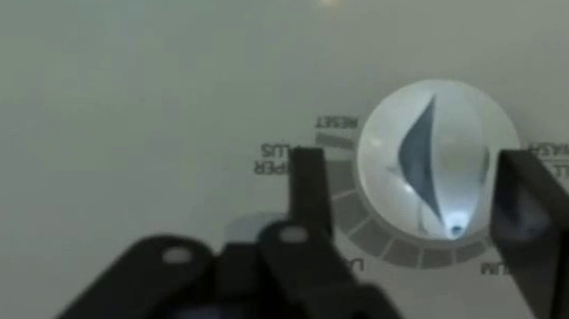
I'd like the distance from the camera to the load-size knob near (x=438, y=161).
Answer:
7.1 inches
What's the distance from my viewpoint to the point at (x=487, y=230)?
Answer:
7.6 inches
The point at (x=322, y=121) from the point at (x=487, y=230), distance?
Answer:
1.9 inches
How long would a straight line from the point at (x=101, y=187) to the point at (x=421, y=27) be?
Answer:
3.6 inches
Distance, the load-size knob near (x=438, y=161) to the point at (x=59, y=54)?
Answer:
3.9 inches
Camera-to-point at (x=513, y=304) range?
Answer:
7.6 inches
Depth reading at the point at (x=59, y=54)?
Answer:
7.7 inches
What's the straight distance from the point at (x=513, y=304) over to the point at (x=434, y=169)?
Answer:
1.7 inches
